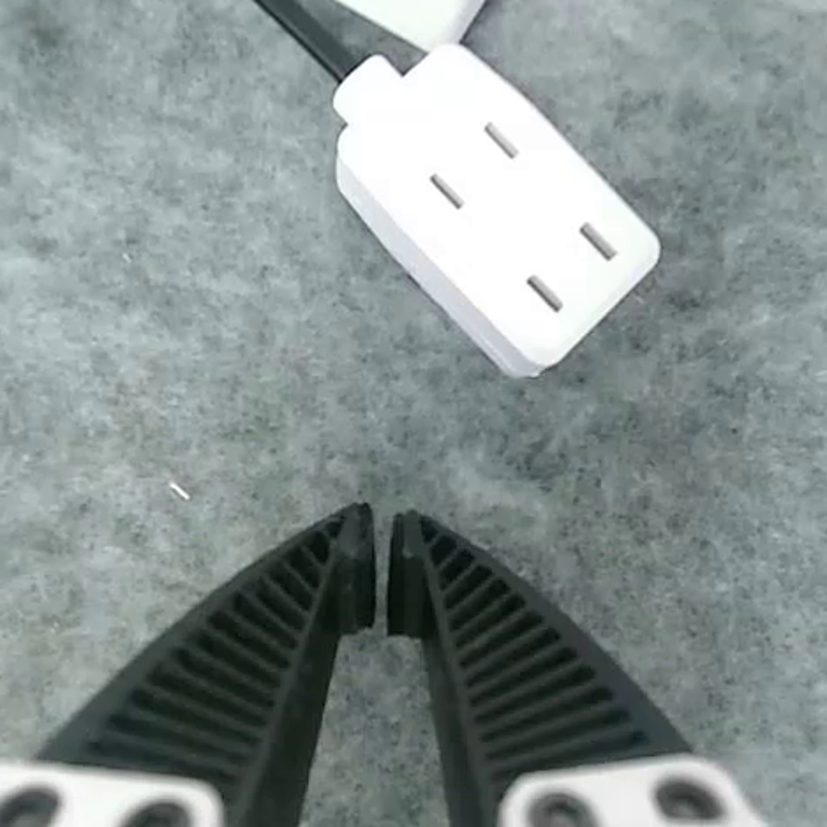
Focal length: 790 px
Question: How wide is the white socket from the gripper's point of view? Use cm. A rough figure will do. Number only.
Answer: 3

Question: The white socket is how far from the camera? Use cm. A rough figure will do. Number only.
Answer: 13

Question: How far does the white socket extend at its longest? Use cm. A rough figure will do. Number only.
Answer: 6

